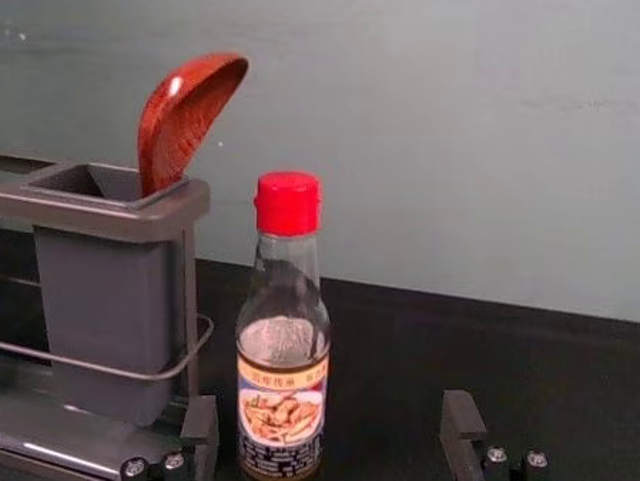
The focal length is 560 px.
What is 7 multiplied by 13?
It's 91.
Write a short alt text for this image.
A sauce-style bottle next to a utensil holder on a dark surface.
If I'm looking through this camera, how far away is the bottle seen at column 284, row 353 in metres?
~0.259 metres
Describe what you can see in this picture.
A glass bottle with a red cap and a food label stands on a dark surface beside a grey holder with a reddish-brown wooden spoon in it, with a plain pale wall behind and gripper fingers at the bottom edge.
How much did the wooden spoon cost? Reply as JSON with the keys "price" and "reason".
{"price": null, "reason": "The photo doesn't show what the spoon cost, so I can't tell."}
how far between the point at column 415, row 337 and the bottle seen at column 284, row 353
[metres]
~0.220 metres
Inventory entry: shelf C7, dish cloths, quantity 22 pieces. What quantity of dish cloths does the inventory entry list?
22 pieces
